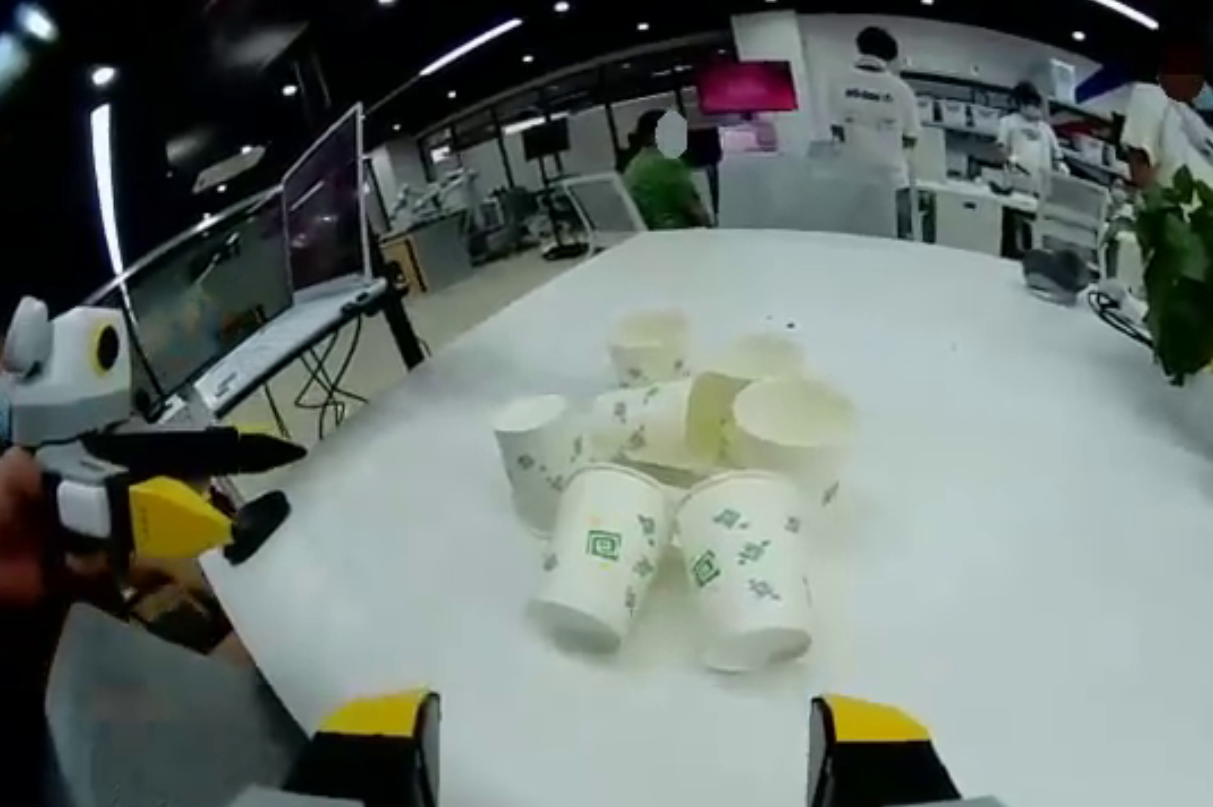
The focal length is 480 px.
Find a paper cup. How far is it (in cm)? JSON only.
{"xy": [611, 531], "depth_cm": 24.1}
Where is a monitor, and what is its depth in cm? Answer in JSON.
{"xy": [733, 85], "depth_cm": 204.8}
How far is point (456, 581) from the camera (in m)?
0.31
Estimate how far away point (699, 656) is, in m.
0.24
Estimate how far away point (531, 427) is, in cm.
29.1
